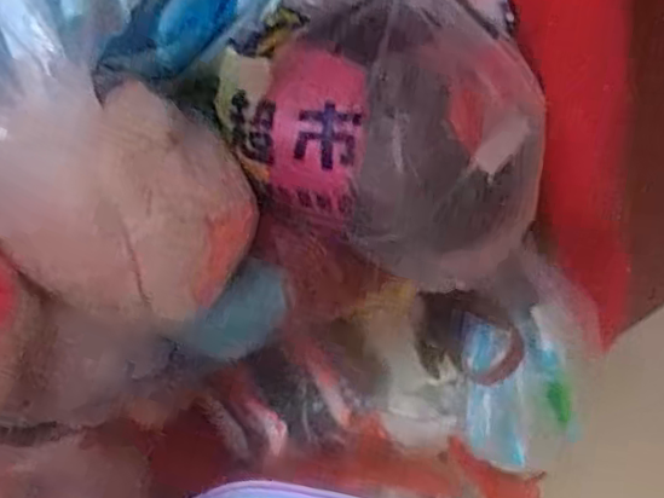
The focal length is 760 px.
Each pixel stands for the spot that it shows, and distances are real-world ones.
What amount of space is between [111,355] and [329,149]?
0.250 metres

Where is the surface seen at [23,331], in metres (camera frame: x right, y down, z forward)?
(-0.214, 0.060, 0.577)

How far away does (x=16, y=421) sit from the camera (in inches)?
24.67

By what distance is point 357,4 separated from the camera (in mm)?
635

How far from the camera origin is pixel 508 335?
2.904 ft

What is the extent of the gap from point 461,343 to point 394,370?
9.1 cm

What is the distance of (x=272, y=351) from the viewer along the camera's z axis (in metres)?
0.757

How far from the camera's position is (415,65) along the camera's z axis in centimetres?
60.8

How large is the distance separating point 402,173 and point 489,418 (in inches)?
14.97

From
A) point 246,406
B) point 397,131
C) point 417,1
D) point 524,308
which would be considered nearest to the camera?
point 397,131

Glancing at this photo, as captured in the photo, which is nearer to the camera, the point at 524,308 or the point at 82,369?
the point at 82,369

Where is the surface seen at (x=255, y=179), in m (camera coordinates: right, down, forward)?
(-0.059, -0.056, 0.633)

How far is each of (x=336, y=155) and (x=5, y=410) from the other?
31.5cm

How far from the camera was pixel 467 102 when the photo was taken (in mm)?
599

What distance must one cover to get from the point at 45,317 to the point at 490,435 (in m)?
0.511

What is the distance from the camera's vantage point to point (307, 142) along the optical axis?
60.0cm

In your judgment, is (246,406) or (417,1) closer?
(417,1)

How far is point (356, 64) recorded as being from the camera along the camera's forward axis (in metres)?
0.621

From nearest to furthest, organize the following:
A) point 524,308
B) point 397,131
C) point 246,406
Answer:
point 397,131 → point 246,406 → point 524,308

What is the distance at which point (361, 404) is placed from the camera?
2.630 ft

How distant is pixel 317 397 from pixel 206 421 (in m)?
0.116

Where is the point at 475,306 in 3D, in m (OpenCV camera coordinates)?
(0.173, 0.069, 0.897)

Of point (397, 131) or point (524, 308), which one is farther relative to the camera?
point (524, 308)
